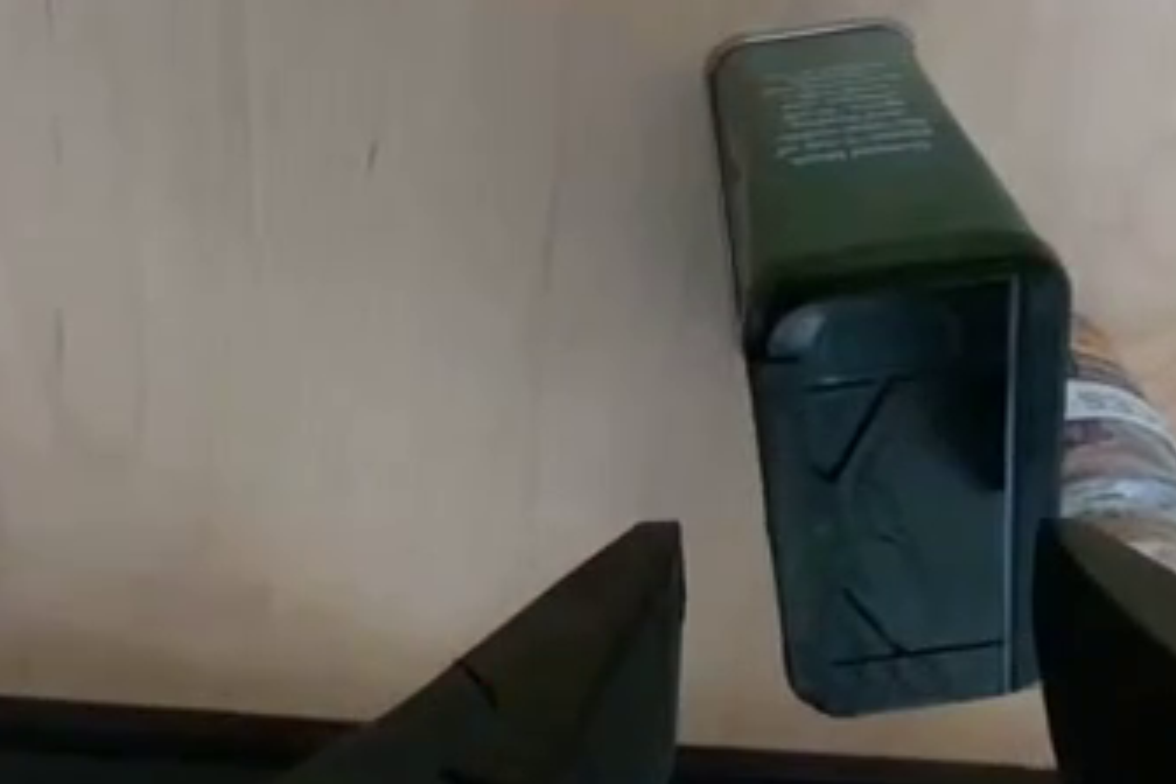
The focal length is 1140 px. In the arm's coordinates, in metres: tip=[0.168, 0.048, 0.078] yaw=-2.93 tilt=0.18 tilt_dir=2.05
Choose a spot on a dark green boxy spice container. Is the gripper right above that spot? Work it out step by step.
Dark green boxy spice container: at (894, 400)
Spot straight below the gripper: (854, 528)
Error right in the picture ≈ 0.003 m
Error up in the picture ≈ 0.015 m
Picture right, in the arm's axes = (cos(yaw), sin(yaw)) = (cos(-2.93), sin(-2.93)) = (-0.978, -0.210)
Picture up, in the arm's axes = (-sin(yaw), cos(yaw)) = (0.210, -0.978)
Move = error right · picture right + error up · picture up = 0.003 · (-0.978, -0.210) + 0.015 · (0.210, -0.978) = (0.000, -0.015) m
Goal = tip + move = (0.168, 0.048) + (0.000, -0.015) = (0.168, 0.033) m
Length of the move = √(0.000² + (-0.015)²) = 0.015 m
Lined up (within 0.02 m)? 0.015 < 0.02, so yes
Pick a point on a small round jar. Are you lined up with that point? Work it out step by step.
Small round jar: at (1156, 477)
Spot straight below the gripper: (854, 528)
Error right in the picture ≈ 0.048 m
Error up in the picture ≈ -0.023 m (measured parallel to the ground, though from here the point appears above the landing spot)
Picture right, in the arm's axes = (cos(yaw), sin(yaw)) = (cos(-2.93), sin(-2.93)) = (-0.978, -0.210)
Picture up, in the arm's axes = (-sin(yaw), cos(yaw)) = (0.210, -0.978)
Move = error right · picture right + error up · picture up = 0.048 · (-0.978, -0.210) + (-0.023) · (0.210, -0.978) = (-0.052, 0.012) m
Goal = tip + move = (0.168, 0.048) + (-0.052, 0.012) = (0.116, 0.060) m
Length of the move = √((-0.052)² + 0.012²) = 0.053 m
Lined up (within 0.02 m)? 0.053 ≥ 0.02, so no
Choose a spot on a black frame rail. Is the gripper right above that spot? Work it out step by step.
Black frame rail: at (155, 754)
Spot straight below the gripper: (854, 528)
Error right in the picture ≈ -0.129 m
Error up in the picture ≈ -0.114 m
Picture right, in the arm's axes = (cos(yaw), sin(yaw)) = (cos(-2.93), sin(-2.93)) = (-0.978, -0.210)
Picture up, in the arm's axes = (-sin(yaw), cos(yaw)) = (0.210, -0.978)
Move = error right · picture right + error up · picture up = -0.129 · (-0.978, -0.210) + (-0.114) · (0.210, -0.978) = (0.102, 0.139) m
Goal = tip + move = (0.168, 0.048) + (0.102, 0.139) = (0.270, 0.187) m
Length of the move = √(0.102² + 0.139²) = 0.172 m
Lined up (within 0.02 m)? 0.172 ≥ 0.02, so no
